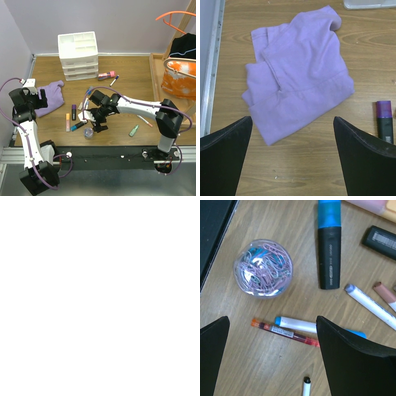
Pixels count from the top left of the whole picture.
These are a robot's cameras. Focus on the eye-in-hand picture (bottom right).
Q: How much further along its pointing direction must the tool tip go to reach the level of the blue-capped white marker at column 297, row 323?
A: ~0.030 m.
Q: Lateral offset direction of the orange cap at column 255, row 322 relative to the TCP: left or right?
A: Left.
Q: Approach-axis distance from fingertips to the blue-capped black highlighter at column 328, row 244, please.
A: ~0.087 m.
